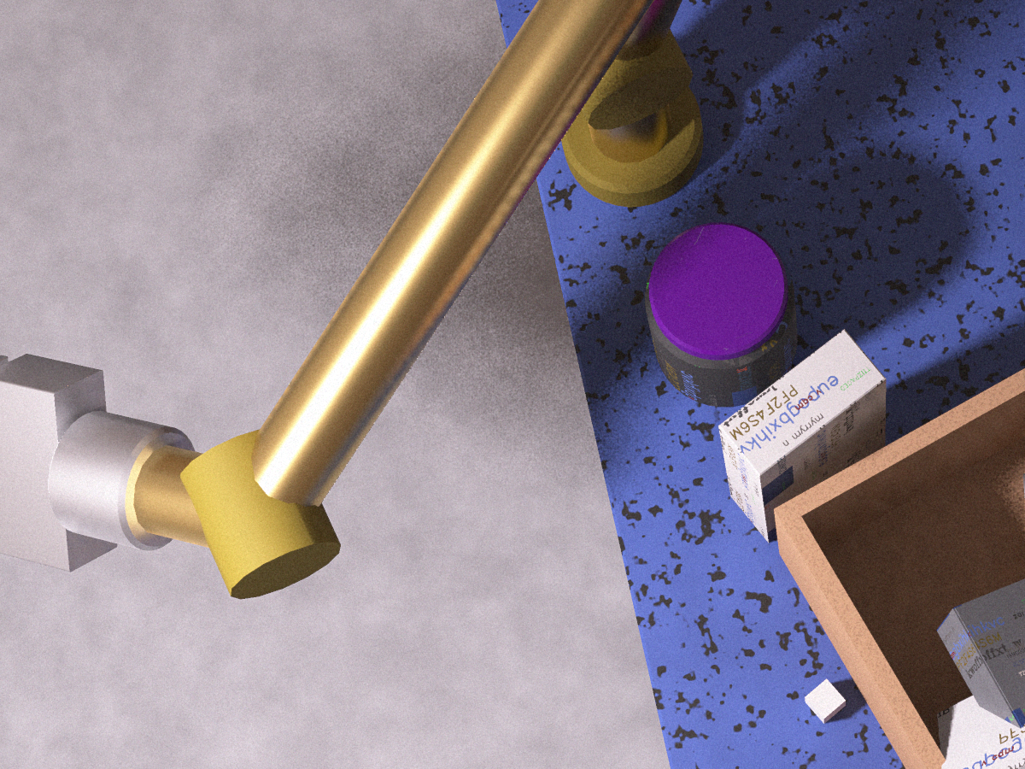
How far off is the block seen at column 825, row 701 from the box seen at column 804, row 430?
Around 0.20 meters.
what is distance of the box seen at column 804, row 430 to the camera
Its depth is about 1.90 meters.
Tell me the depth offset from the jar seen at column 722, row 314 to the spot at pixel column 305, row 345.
It's 0.92 meters farther away.
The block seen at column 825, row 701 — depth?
I'd say 2.02 meters.
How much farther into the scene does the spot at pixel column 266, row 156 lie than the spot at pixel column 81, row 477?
by 1.04 meters
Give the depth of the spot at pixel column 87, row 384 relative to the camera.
It's roughly 1.95 meters from the lens.
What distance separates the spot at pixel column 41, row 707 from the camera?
Its depth is about 2.85 meters.
